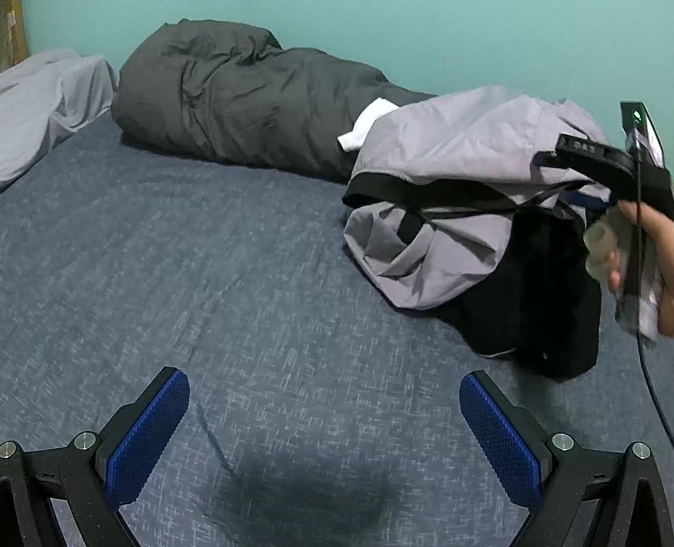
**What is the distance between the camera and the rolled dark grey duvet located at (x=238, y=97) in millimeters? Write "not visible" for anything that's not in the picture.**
497 millimeters

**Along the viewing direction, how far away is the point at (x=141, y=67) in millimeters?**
448 millimeters

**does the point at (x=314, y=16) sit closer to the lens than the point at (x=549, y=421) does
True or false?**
false

